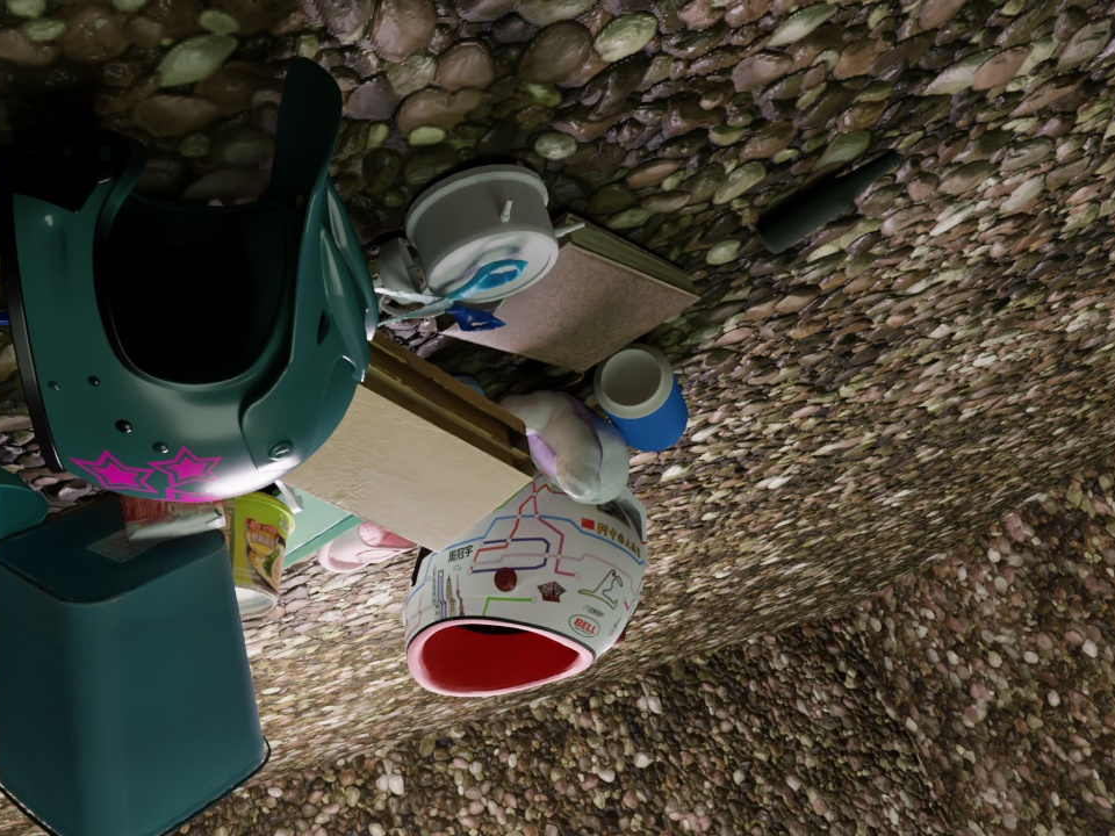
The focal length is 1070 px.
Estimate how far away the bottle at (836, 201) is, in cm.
89.8
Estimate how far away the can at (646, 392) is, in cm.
110.6
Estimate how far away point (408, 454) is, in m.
0.807
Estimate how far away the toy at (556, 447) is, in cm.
105.7
